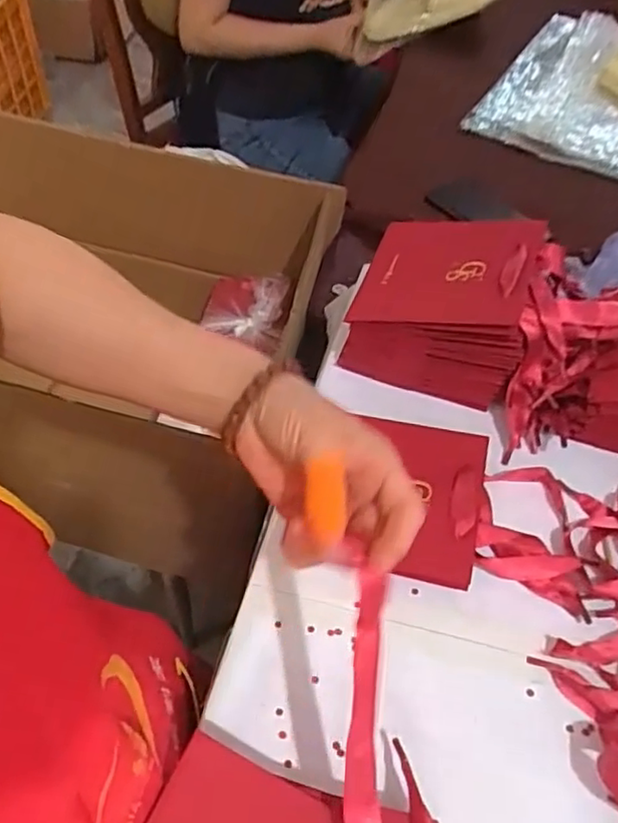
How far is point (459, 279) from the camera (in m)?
0.54
